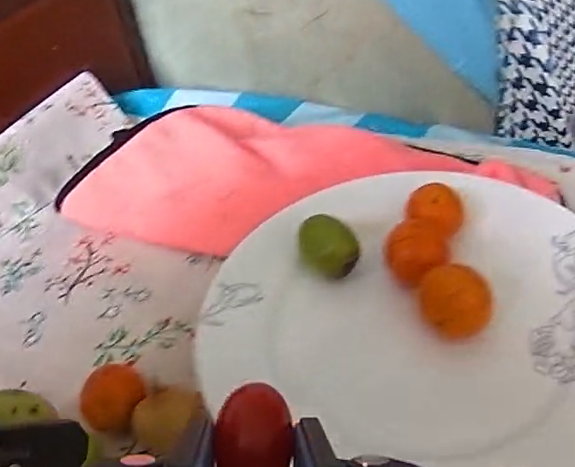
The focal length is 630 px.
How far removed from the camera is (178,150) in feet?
1.30

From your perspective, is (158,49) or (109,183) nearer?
(109,183)

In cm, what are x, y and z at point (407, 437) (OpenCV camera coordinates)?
(4.8, 8.0, 24.2)

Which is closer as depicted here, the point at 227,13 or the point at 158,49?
the point at 227,13

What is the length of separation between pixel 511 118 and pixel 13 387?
42.5 cm

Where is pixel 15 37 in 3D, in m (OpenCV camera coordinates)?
(-0.209, -0.157, 0.452)

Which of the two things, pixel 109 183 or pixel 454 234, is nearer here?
pixel 454 234

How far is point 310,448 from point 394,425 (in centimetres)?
14.2

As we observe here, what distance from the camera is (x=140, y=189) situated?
0.38m

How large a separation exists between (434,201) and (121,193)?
187 mm

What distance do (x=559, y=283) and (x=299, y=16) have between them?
279 millimetres

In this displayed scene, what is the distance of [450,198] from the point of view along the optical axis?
312 millimetres

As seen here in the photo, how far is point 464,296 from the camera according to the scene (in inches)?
10.33

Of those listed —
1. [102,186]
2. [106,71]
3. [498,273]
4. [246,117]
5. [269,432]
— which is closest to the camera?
[269,432]

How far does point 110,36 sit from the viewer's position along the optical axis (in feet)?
1.75

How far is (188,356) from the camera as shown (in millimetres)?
300

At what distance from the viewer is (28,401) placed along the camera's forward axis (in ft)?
0.62

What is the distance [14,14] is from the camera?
0.44 m

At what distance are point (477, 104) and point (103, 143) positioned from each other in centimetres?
28.7

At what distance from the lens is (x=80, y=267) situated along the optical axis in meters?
0.37

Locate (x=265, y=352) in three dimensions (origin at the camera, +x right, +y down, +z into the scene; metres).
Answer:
(-0.010, 0.053, 0.283)

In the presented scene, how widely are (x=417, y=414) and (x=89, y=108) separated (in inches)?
14.56

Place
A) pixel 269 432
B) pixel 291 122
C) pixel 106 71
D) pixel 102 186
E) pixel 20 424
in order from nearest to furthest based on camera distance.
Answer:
pixel 269 432, pixel 20 424, pixel 102 186, pixel 291 122, pixel 106 71
